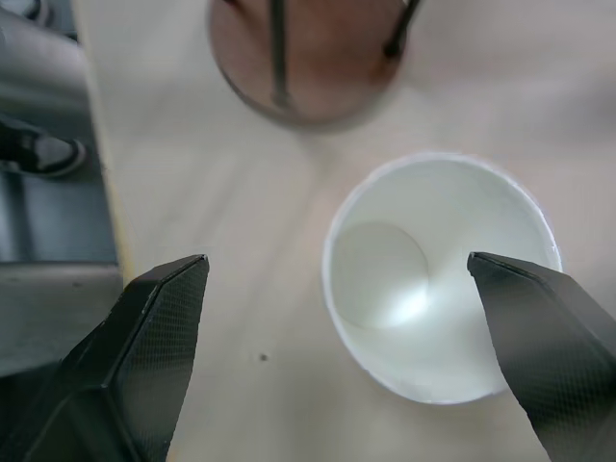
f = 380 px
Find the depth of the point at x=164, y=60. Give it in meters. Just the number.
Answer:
0.200
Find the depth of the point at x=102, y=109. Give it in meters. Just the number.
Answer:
0.194
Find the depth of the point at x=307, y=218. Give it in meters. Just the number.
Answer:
0.200
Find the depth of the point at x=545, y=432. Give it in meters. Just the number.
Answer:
0.072
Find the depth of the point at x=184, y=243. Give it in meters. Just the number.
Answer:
0.193
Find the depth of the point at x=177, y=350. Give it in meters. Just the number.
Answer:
0.078
